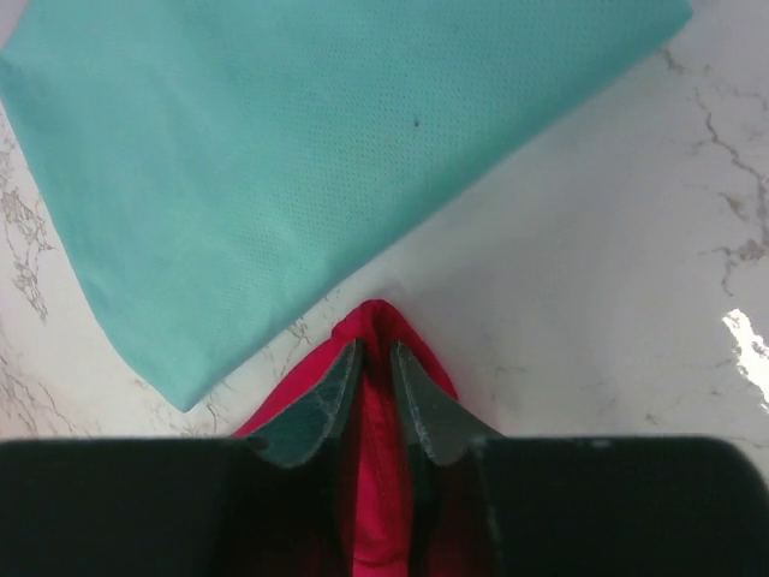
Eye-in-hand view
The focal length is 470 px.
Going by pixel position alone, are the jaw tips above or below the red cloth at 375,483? above
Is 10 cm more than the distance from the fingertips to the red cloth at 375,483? yes
